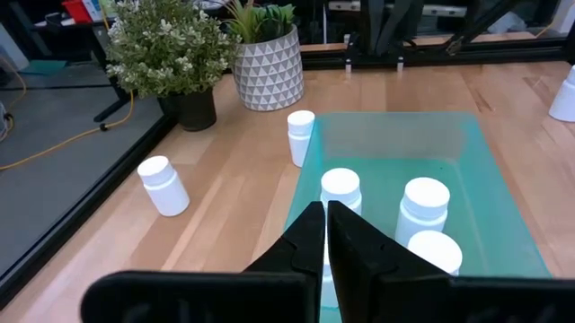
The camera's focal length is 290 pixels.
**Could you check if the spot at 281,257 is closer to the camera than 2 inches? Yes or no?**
No

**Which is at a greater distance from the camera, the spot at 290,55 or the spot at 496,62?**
It's the spot at 496,62.

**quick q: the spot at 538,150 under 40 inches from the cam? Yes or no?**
Yes

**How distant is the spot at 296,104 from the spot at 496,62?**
My estimate is 16.6 inches.

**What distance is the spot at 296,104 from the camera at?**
Close to 22.1 inches.

